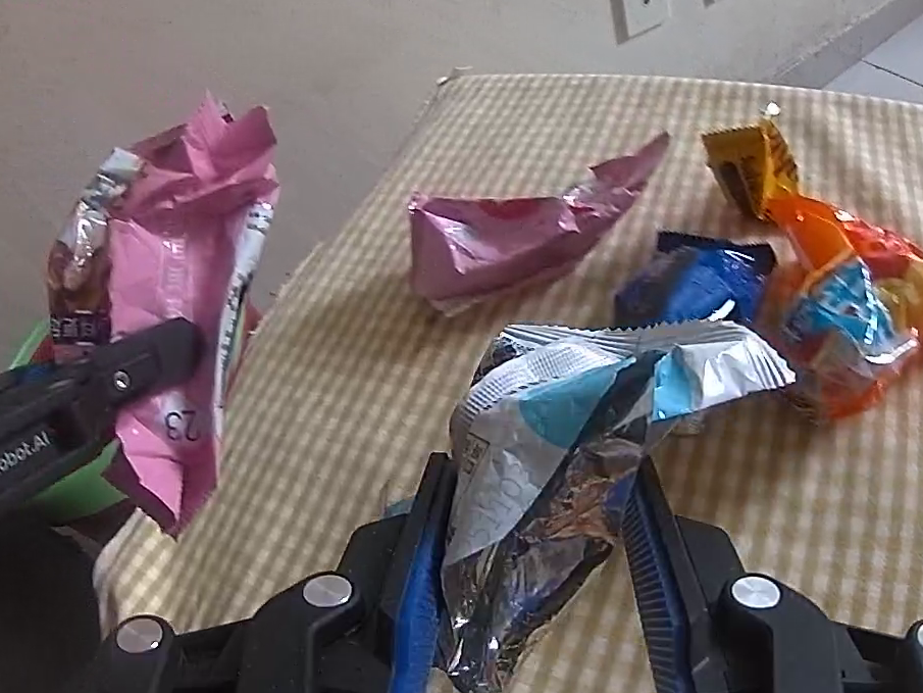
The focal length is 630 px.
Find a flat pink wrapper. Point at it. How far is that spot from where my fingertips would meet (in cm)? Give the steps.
Where the fingertips would meet: at (539, 493), depth ≈ 12.9 cm
Flat pink wrapper: at (515, 236), depth ≈ 30.0 cm
Forward = object depth - fingertip depth = 30.0 - 12.9 = 17.1 cm
Right of the fingertips ≈ -1.0 cm
Down from the fingertips ≈ -7.7 cm
Total distance = sqrt(forward^2 + right^2 + down^2) = sqrt(17.1^2 + (-1.0)^2 + (-7.7)^2) = 18.8 cm
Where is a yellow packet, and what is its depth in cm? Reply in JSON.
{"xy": [750, 164], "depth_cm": 28.2}
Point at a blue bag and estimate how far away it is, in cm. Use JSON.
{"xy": [688, 286], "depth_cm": 24.1}
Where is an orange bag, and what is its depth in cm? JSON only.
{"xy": [871, 316], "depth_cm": 18.7}
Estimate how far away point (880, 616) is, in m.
0.178
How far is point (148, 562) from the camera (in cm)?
25.4
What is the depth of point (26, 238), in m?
0.453
